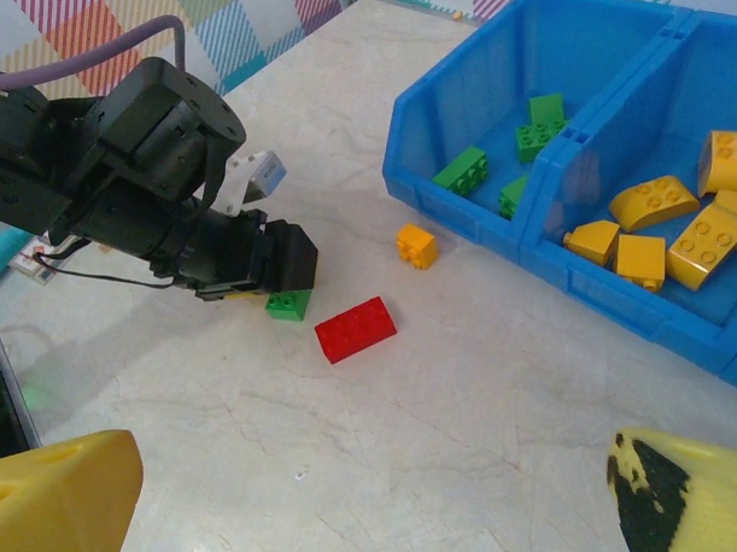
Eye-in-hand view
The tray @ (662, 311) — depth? ~30.8 centimeters
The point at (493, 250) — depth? ~40.5 centimeters
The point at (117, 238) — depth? ~31.0 centimeters
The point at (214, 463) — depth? ~38.4 centimeters
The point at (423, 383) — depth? ~37.9 centimeters
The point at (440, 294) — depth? ~42.2 centimeters
